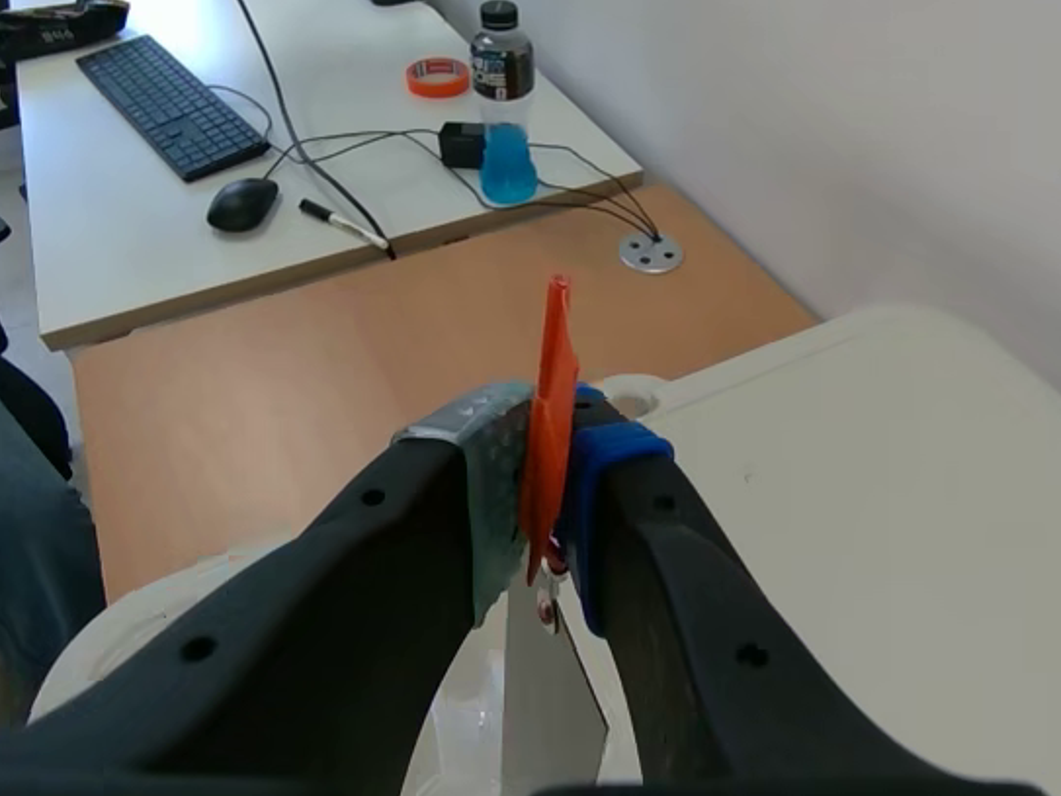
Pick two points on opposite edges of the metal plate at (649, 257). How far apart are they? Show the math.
Actual size ≈ 7.4 cm
Edges: (620, 253), (682, 253)
Size in the image = 682 - 620 = 62 px
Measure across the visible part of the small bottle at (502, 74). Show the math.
Actual size ≈ 22.9 cm
Edges: (501, 0), (505, 204)
Size in the image = √((505 - 501)² + (204 - 0)²) = 204 px
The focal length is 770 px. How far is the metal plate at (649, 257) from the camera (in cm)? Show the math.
Depth = focal length · actual size / size in the image = 770 · 7.4 / 62 = 91.9 cm
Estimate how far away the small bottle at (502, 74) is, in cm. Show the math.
Depth = focal length · actual size / size in the image = 770 · 22.9 / 204 = 86.4 cm
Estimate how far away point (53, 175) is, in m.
0.942
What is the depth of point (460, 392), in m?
0.741
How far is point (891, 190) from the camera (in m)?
0.699
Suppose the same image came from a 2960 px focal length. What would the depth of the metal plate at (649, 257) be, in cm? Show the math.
Depth = focal length · actual size / size in the image = 2960 · 7.4 / 62 = 353.3 cm
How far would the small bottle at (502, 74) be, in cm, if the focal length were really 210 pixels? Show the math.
Depth = focal length · actual size / size in the image = 210 · 22.9 / 204 = 23.6 cm
